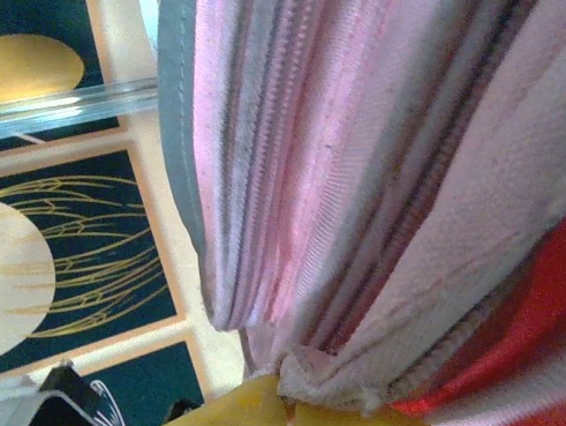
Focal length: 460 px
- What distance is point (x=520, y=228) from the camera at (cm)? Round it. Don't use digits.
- six centimetres
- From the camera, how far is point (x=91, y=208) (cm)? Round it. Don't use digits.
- seventy-six centimetres
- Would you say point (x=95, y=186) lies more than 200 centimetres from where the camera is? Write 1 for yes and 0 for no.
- 0
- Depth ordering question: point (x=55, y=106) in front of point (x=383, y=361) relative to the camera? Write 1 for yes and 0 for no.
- 0
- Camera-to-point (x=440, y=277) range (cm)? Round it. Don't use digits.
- seven centimetres
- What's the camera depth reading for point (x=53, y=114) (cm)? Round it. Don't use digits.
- seventy-eight centimetres
